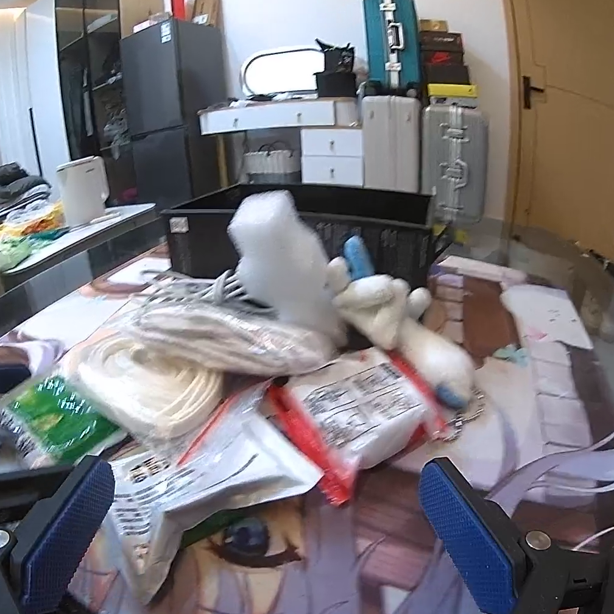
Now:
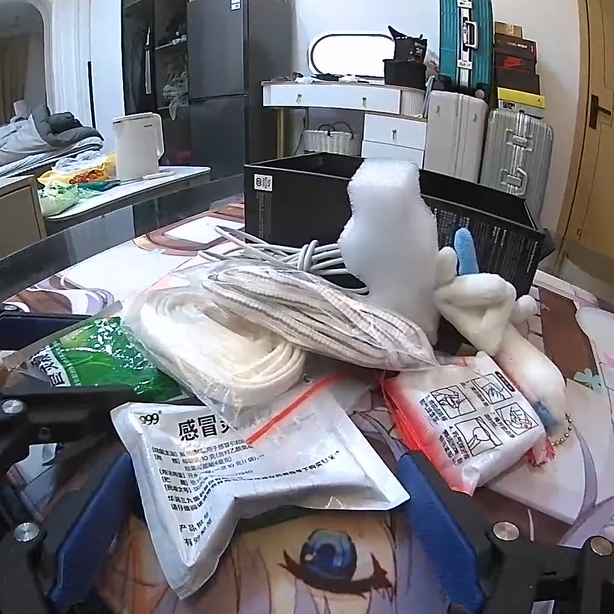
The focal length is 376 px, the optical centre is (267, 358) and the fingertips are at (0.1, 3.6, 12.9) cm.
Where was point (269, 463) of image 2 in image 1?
[197, 477]
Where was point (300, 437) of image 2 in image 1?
[223, 448]
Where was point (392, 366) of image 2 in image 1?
[293, 371]
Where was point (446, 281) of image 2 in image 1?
[341, 289]
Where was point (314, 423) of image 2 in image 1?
[235, 433]
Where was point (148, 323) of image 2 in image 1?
[85, 378]
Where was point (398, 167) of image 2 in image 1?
[267, 201]
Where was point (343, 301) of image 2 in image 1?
[240, 325]
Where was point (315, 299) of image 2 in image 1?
[219, 326]
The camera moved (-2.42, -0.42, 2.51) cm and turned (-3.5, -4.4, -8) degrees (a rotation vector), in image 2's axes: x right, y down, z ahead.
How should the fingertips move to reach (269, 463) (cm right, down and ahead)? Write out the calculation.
Match in image 1: (197, 477)
Lens distortion: too large to triangulate
Depth ≈ 10.7 cm
Right of the camera = (x - centre x) · depth / focal length = (269 - 267) · 10.7 / 376 = 0.1 cm
Down from the camera = (y - centre y) · depth / focal length = (463 - 358) · 10.7 / 376 = 3.0 cm
From the fingertips = (right, down, depth) - fingertips = (0.1, 3.0, 10.7) - (0.1, 3.6, 12.9) = (0.0, -0.6, -2.2) cm
Between the fingers? maybe
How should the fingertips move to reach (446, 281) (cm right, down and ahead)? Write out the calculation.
Match in image 1: (341, 289)
Lens distortion: too large to triangulate
Depth ≈ 14.7 cm
Right of the camera ≈ 7.7 cm
Down from the camera ≈ -3.3 cm
From the fingertips = (right, down, depth) - fingertips = (7.7, -3.3, 14.7) - (0.1, 3.6, 12.9) = (7.6, -6.9, 1.8) cm
Between the fingers? no
